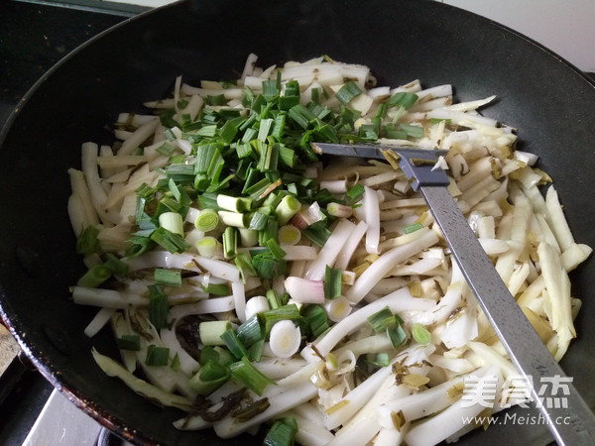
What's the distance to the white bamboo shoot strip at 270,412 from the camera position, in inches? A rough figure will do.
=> Roughly 15 inches
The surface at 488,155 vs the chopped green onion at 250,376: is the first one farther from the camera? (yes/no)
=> Yes
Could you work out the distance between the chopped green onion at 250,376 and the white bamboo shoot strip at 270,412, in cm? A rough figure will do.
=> Roughly 2 centimeters
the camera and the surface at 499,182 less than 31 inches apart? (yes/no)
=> Yes
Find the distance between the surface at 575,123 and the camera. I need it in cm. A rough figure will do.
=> Roughly 45 centimeters
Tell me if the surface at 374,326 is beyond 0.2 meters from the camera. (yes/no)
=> Yes
